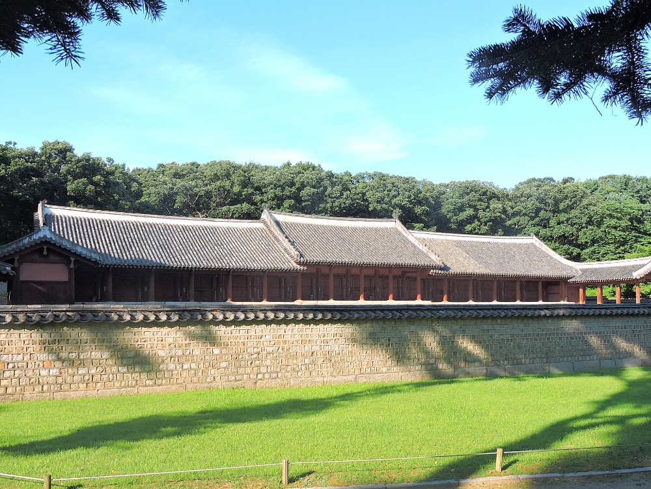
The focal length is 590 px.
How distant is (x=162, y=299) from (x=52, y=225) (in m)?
5.44

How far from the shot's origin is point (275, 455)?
346 inches

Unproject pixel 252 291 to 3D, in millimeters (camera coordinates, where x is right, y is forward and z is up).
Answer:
(-3307, 26609, -2102)

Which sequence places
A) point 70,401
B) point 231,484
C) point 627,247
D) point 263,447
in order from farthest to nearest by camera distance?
point 627,247 > point 70,401 > point 263,447 > point 231,484

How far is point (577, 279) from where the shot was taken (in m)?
33.9

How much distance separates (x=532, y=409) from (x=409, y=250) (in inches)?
720

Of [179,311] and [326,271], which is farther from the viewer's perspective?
[326,271]

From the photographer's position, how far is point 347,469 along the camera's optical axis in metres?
8.07

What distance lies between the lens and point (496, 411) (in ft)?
40.3

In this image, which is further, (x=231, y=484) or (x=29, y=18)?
(x=231, y=484)

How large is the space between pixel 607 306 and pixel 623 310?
58 centimetres

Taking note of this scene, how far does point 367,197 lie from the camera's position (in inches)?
2066

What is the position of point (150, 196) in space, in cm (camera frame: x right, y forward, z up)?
(-1402, 4709, 382)

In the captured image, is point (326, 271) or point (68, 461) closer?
point (68, 461)

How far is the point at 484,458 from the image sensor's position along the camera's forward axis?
880 centimetres

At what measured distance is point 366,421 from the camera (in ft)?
36.6

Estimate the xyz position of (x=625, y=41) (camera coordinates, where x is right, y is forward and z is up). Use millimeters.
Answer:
(2489, 4883, 1680)

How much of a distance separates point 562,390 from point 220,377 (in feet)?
28.1

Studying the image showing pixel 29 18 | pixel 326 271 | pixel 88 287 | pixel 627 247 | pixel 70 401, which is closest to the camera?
pixel 29 18

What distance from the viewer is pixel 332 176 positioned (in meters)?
53.1

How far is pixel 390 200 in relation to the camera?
52.9 m

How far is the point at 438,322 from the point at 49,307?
33.5 ft

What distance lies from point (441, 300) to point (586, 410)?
1883 cm
